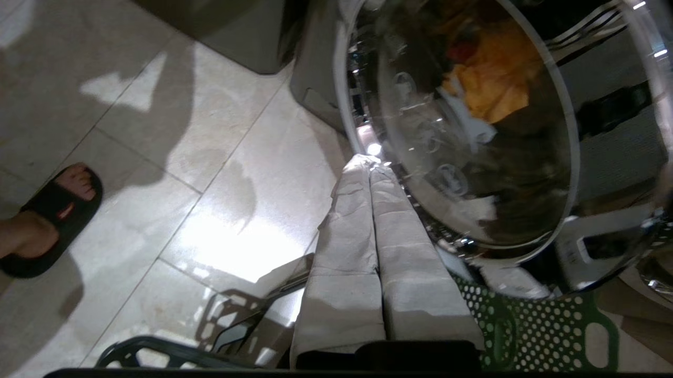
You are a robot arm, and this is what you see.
(1) Is the point at (189, 95) set back farther from the camera than the basket at (547, 331)?
Solution: yes
(2) What's the 3D distance the basket at (547, 331) to the point at (189, 95), in centimeters?
Solution: A string stretched from the basket at (547, 331) to the point at (189, 95) would measure 124.7 cm.
(3) Camera-to-point at (132, 71) range, in centimeters?
Solution: From the lens, the point at (132, 71) is about 113.3 cm away.
(4) Is the separation between the point at (250, 123) and the camera under 60 cm?
Solution: no
(5) If you measured straight from the point at (646, 296) to the point at (200, 260) with a ruler, what would you get, in centimeters?
Solution: Measured in 3D, the distance from the point at (646, 296) to the point at (200, 260) is 144.2 cm.
(6) does the point at (646, 296) sit further than 190 cm away from the lens
Solution: no
(7) Please verify whether the lens is less than 60 cm from the point at (55, 211).
Solution: no
(8) So how far away from us is the point at (200, 260) in this picture, in centimeters?
Solution: The point at (200, 260) sits 105.6 cm from the camera.
